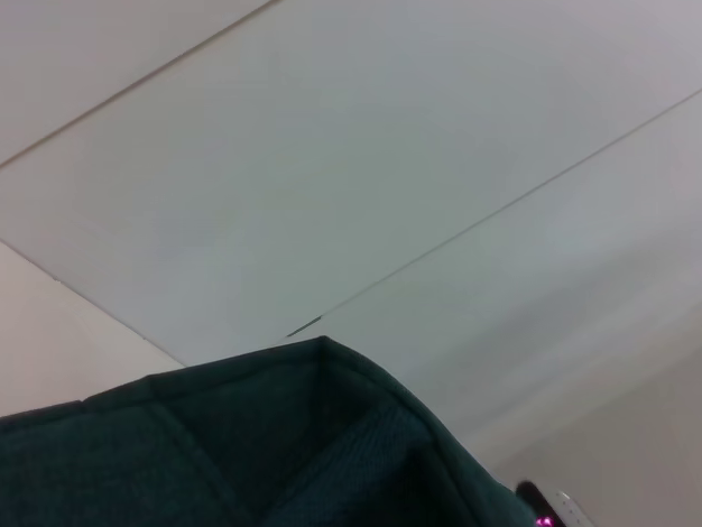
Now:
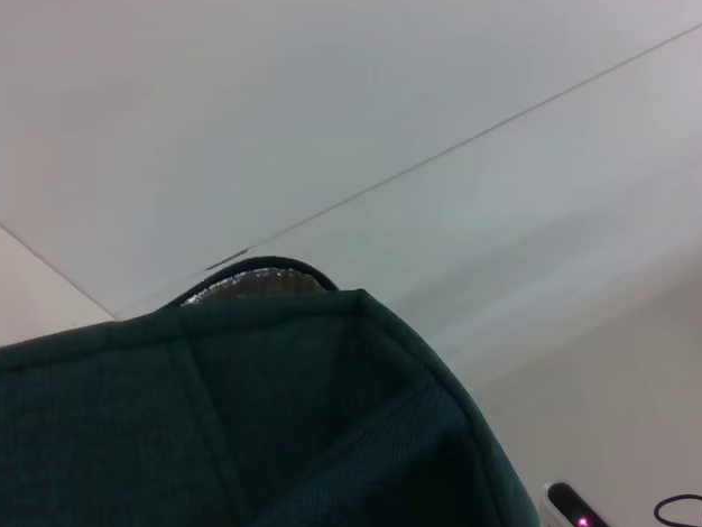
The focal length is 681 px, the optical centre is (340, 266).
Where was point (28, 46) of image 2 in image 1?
[129, 187]
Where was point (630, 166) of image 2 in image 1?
[683, 205]
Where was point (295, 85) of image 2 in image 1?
[344, 183]
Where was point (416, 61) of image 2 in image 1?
[449, 148]
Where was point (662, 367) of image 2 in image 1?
out of view
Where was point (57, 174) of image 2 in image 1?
[156, 276]
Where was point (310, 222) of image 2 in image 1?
[372, 289]
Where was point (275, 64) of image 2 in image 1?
[325, 170]
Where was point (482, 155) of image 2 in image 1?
[527, 214]
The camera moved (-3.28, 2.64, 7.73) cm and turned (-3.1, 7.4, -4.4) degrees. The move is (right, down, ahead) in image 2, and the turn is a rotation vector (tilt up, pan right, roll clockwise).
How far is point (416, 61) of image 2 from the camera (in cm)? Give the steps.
In image 1: (449, 148)
Lens distortion: small
With the camera's turn undone = (449, 148) rotated by (3.1, -7.4, 4.4) degrees = (371, 117)
Parallax in y = 117 - 61 = 56 px
Pixels from centre = 117 - 266 = -149 px
Depth = (focal length · move down - pixels from centre · move ahead) / parallax = (681 · 2.64 - (-149) · 7.73) / 56 = (1797.84 - (-1151.77)) / 56 = 2949.61 / 56 = 52.7 cm
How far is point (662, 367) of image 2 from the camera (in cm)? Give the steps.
In image 1: out of view, so can't triangulate
Depth ≈ 163.5 cm
